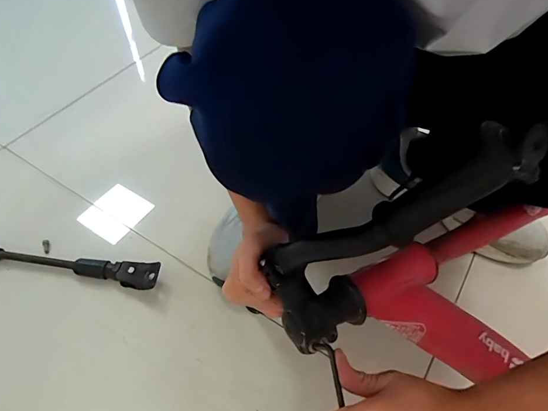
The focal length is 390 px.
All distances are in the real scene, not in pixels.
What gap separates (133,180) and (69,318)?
567mm

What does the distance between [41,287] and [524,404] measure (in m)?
0.570

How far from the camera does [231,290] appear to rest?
369mm

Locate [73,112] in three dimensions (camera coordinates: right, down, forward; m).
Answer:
(-0.434, -0.200, 0.837)

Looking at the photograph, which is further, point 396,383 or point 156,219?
point 156,219

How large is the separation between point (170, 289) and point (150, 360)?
97mm

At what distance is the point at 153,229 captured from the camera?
3.641ft

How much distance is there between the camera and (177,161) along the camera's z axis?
1143mm

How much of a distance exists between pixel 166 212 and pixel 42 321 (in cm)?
62.2

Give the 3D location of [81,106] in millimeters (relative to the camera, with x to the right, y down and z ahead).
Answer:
(-426, -218, 854)

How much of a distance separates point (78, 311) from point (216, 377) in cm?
21.3

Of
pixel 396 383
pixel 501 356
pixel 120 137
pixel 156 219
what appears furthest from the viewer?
pixel 156 219

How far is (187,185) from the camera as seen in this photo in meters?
1.175

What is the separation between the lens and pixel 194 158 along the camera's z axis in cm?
117.8

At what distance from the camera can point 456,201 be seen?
0.218m

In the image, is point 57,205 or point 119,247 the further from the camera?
point 119,247

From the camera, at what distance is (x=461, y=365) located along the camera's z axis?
358 millimetres

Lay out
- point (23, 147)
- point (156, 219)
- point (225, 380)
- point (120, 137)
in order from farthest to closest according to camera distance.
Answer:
point (156, 219) > point (120, 137) > point (23, 147) > point (225, 380)

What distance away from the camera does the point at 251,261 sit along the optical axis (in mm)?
345

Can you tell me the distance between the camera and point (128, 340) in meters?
0.504

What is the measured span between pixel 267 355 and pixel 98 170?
2.167 feet

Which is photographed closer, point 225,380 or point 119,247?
point 225,380

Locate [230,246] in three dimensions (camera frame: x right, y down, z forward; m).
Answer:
(-0.060, 0.058, 0.541)
